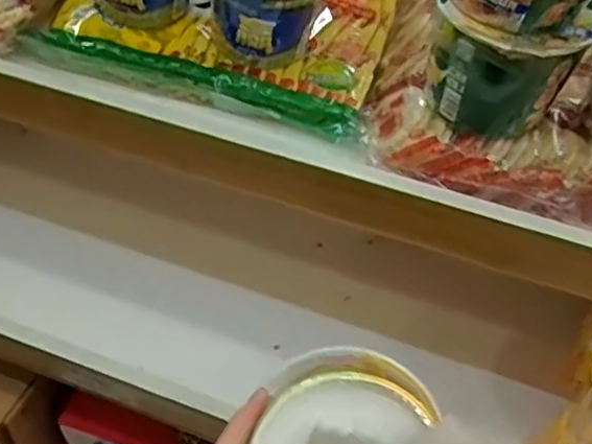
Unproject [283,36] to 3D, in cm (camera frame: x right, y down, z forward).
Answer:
(-1.4, -19.6, 72.1)

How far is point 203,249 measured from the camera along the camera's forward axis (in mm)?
1094

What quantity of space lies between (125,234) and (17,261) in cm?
17.4

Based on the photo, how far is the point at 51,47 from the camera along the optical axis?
746 mm

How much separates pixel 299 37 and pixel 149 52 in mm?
160

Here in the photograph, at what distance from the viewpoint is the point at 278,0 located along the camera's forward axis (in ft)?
2.168

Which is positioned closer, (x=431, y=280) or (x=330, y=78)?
(x=330, y=78)

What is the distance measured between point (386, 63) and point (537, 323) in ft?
1.273

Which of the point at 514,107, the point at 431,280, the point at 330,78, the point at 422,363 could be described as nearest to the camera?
the point at 514,107

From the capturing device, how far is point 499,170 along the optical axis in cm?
63.2

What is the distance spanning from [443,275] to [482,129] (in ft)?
1.170

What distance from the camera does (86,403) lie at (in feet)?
3.209

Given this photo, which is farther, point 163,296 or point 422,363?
point 163,296

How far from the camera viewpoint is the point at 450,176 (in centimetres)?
65.0

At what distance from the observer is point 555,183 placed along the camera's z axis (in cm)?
63.1

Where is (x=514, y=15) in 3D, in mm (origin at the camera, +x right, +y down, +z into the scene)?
(172, -163, 550)

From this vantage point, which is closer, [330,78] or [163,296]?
[330,78]

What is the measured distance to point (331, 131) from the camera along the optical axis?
692 millimetres

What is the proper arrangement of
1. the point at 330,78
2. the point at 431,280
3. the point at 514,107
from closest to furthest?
the point at 514,107 → the point at 330,78 → the point at 431,280

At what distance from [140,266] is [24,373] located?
0.721ft

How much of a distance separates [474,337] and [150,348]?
1.474 feet

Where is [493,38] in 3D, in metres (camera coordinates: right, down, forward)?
(0.159, -0.149, 0.561)

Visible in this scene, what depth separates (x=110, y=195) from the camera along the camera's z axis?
1.073m
